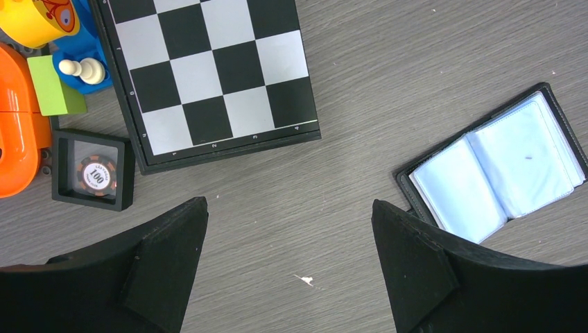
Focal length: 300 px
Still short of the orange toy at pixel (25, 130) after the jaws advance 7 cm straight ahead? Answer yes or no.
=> yes
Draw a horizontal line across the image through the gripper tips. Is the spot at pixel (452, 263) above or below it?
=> below
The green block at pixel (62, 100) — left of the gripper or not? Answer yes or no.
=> yes
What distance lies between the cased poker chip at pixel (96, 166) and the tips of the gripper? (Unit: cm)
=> 23.6 cm
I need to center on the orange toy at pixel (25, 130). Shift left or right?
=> left
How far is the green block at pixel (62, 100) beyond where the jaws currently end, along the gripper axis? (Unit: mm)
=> 133 mm
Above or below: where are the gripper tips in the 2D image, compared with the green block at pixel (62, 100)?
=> below
